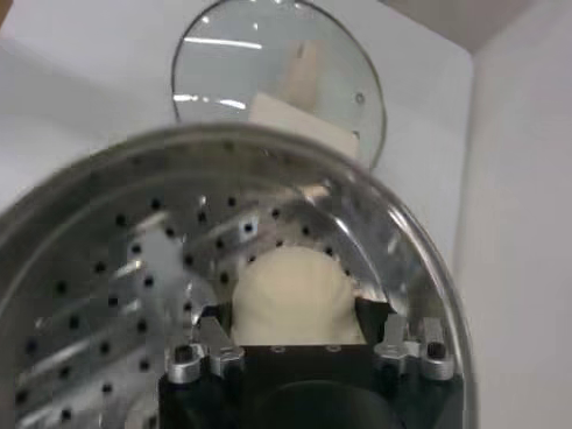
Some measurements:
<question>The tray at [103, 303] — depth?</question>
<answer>about 242 millimetres</answer>
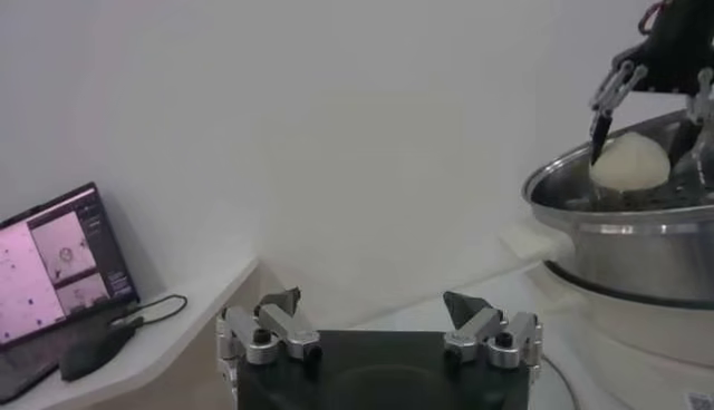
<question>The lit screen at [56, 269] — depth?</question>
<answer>about 782 millimetres</answer>
